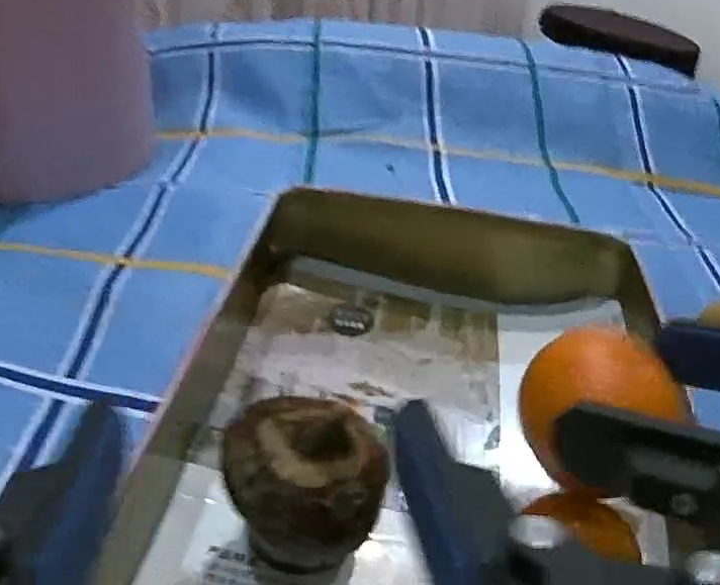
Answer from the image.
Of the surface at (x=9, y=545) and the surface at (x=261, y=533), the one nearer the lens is the surface at (x=9, y=545).
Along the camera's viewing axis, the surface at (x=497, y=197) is 35.7 cm out.
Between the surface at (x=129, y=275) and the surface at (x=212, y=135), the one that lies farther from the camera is the surface at (x=212, y=135).
